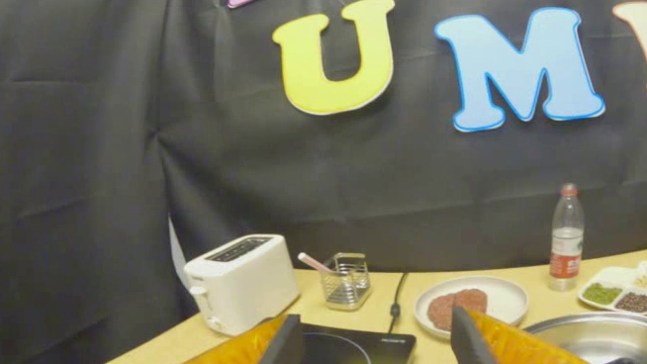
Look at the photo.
I'd like the distance from the camera to the point at [208, 80]. Round it.
Around 95 cm.
Please report the distance between the lens and the point at [563, 0]. Round it.
48 cm.
I want to know how far the point at [278, 118] is from the camera. Round it.
Looks like 85 cm.
Depth comparison between the point at [590, 298] and the point at [381, 10]: which is farther?
The point at [381, 10], it's more distant.
